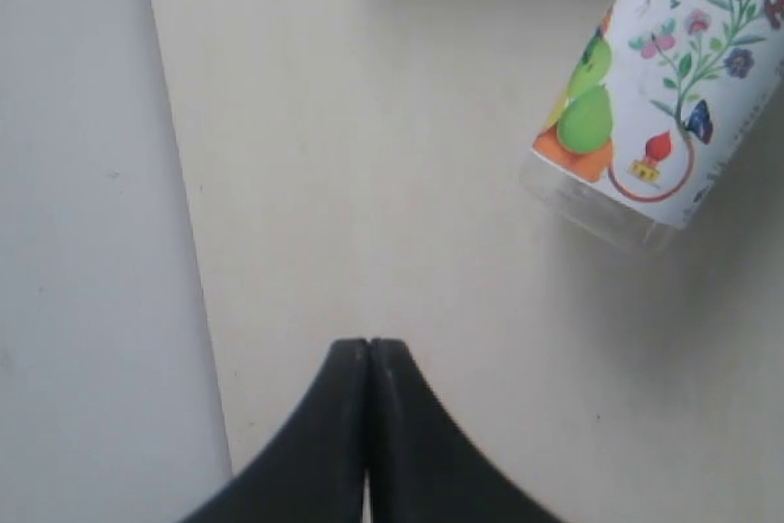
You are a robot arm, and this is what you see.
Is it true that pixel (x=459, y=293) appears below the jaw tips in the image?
No.
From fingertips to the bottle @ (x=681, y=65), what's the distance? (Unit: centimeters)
15.6 cm.
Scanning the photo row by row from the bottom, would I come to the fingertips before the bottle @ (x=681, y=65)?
Yes.
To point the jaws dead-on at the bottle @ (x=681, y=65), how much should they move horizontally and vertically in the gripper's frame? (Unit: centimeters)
Right: 9.9 cm / up: 4.4 cm.
